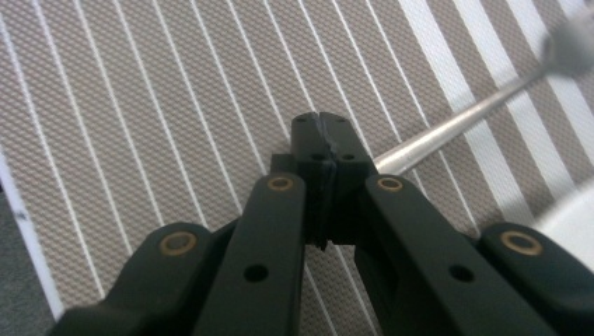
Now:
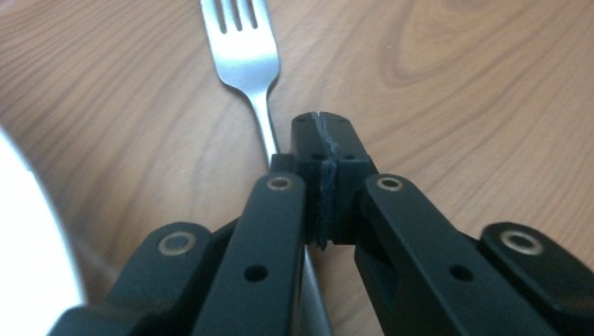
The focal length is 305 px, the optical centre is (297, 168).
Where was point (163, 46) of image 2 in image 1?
out of view
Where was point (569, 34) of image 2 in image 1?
out of view
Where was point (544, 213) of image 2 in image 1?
out of view
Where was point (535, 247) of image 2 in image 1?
on the gripper
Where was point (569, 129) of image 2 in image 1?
out of view
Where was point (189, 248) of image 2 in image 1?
on the gripper
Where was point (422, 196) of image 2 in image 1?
on the gripper
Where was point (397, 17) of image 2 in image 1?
out of view
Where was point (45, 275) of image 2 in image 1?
out of view
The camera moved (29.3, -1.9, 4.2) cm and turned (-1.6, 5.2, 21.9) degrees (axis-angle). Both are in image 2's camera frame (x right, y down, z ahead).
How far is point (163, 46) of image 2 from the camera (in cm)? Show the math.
In image 1: out of view, so can't triangulate
Depth ≈ 11.0 cm
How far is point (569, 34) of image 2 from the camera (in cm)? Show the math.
In image 1: out of view, so can't triangulate
Depth ≈ 13.7 cm
